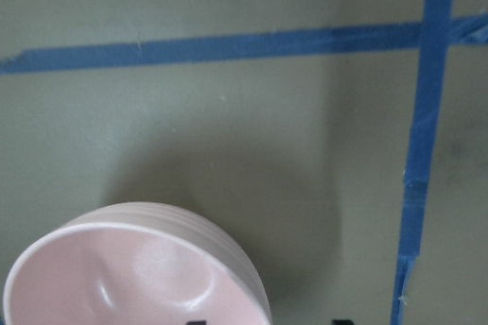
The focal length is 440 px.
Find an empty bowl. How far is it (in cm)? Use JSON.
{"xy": [113, 310], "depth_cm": 24.3}
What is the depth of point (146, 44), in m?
0.185
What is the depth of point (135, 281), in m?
0.239
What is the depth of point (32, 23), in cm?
18.9
